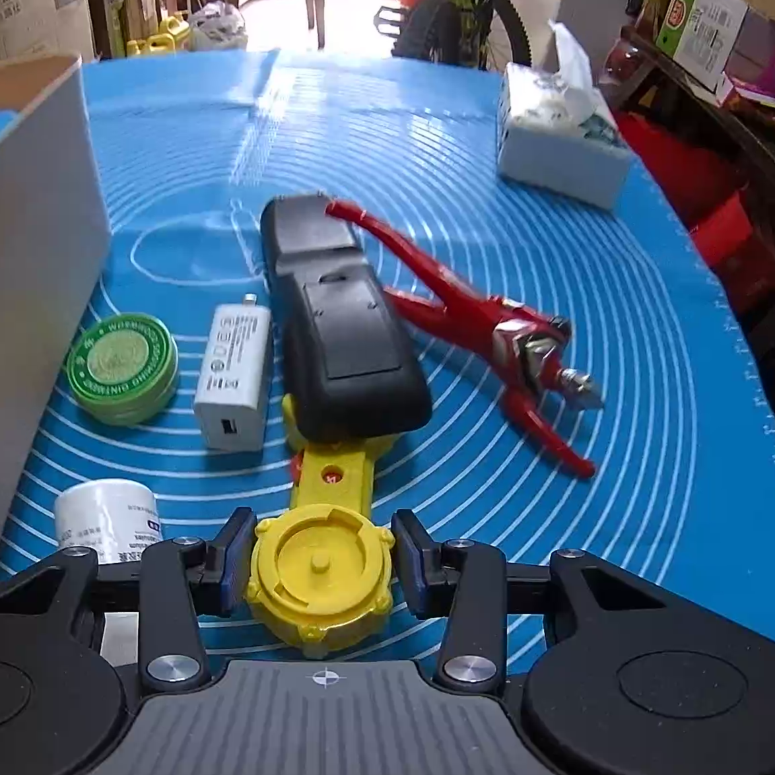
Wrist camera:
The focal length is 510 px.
Operator: Which side of the tissue box seen at (557, 128) is the green tin seen at (122, 369) on in the image, left or right?
Robot: left
Operator: Compared with the black remote, is the tissue box seen at (557, 128) down or up in the picture?
Robot: up
Operator: Measured from the camera's view, what's the offset of the white jar seen at (106, 520) from the yellow toy seen at (322, 580) in left/right, up/down and forward/back? (in cm) Use signs: + is right and up and forward.
Robot: (-6.8, +0.7, +2.5)
Operator: The tissue box seen at (557, 128) is where the black remote needs to go. Does it have to move closer to the camera or farther from the camera?
Robot: farther
